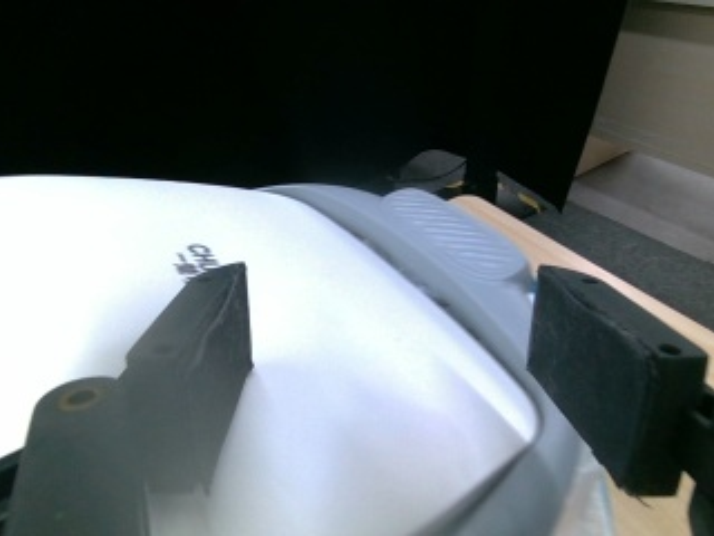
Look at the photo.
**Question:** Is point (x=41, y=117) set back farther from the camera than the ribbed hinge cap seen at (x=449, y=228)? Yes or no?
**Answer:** Yes

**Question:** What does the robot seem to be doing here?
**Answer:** Reaching toward a white and grey object

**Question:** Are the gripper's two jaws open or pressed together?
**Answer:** Open, spread apart

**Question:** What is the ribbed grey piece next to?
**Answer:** The smooth white panel

